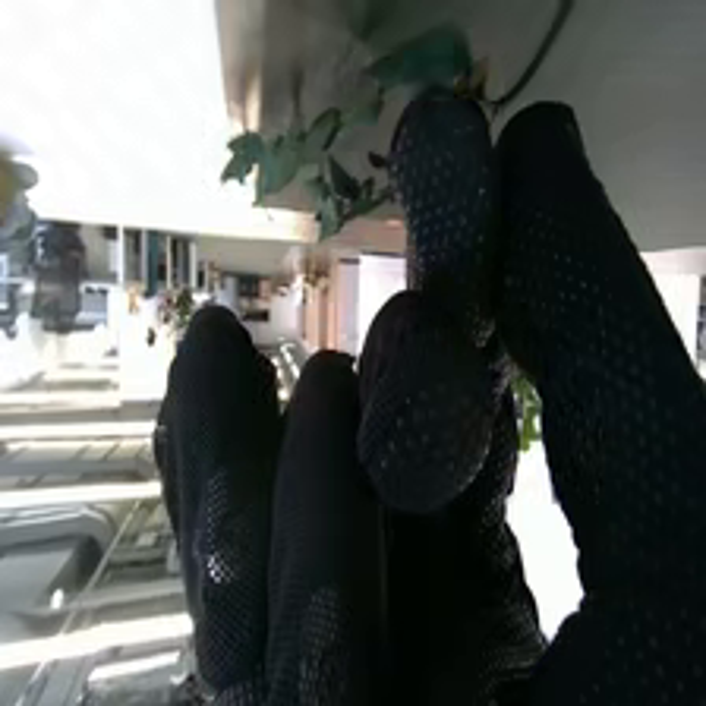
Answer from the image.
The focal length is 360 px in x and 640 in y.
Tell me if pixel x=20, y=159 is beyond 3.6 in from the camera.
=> yes
